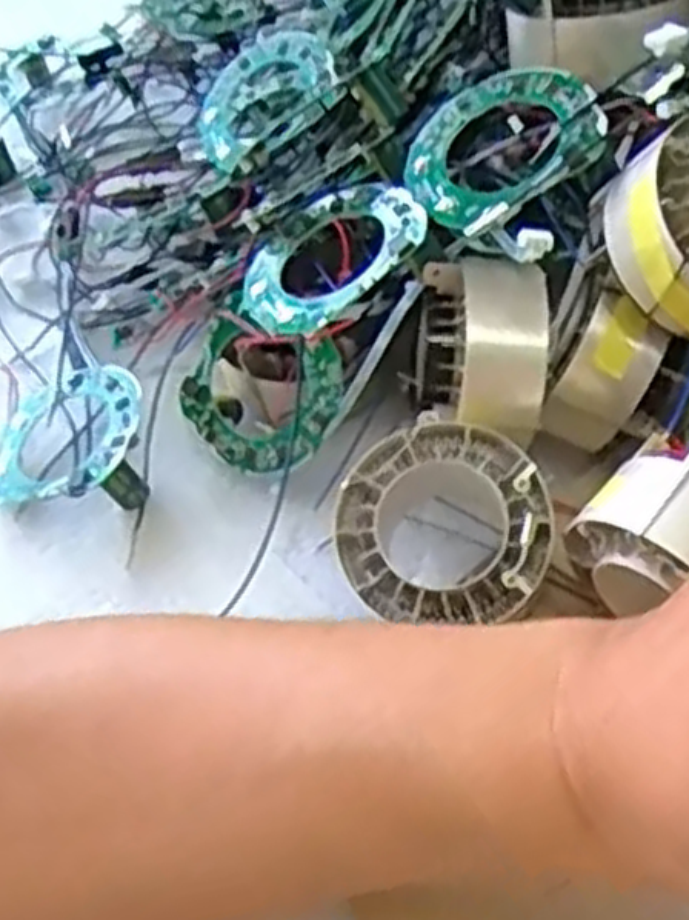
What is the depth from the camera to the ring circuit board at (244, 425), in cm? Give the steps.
Edge pixels: (177, 396), (342, 396)
True size across the view ≈ 5.9 cm
Size in pixels = 342 - 177 = 165 px
Focal length ≈ 1110 px
Depth = focal length × true size / size in pixels = 1110 × 5.9 / 165 = 39.7 cm
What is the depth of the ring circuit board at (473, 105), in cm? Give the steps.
Edge pixels: (414, 196), (589, 86)
True size across the view ≈ 6.8 cm
Size in pixels = √((589 - 414)² + (196 - 86)²) = 207 px
Depth = focal length × true size / size in pixels = 1110 × 6.8 / 207 = 36.5 cm
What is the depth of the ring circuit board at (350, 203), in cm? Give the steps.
Edge pixels: (254, 324), (408, 189)
True size across the view ≈ 6.9 cm
Size in pixels = √((408 - 254)² + (324 - 189)²) = 205 px
Depth = focal length × true size / size in pixels = 1110 × 6.9 / 205 = 37.4 cm
